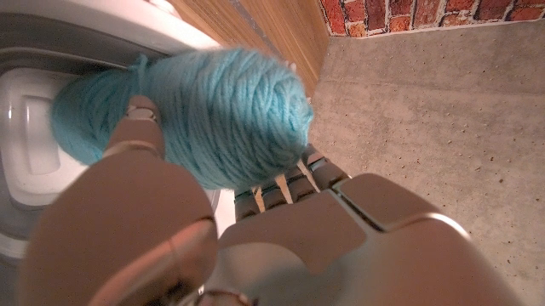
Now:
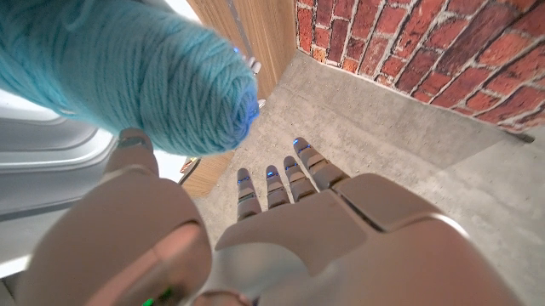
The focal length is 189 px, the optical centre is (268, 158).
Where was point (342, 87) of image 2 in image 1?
[396, 51]
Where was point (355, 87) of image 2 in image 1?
[414, 45]
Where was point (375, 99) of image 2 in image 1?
[447, 48]
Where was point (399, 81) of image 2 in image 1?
[480, 10]
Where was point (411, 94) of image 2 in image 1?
[506, 18]
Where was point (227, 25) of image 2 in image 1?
[256, 44]
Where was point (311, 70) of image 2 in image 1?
[352, 50]
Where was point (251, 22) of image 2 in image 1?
[277, 31]
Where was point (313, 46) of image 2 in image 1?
[348, 24]
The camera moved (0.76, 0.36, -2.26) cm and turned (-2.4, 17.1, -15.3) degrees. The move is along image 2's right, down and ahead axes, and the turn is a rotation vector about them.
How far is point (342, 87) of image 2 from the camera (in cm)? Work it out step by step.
Match in image 1: (396, 51)
Lens distortion: small, but non-square pixels can throw off triangulation
Depth ~ 78.2 cm
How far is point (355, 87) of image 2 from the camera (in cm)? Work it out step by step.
Match in image 1: (414, 45)
Lens distortion: small, but non-square pixels can throw off triangulation
Depth ~ 77.2 cm
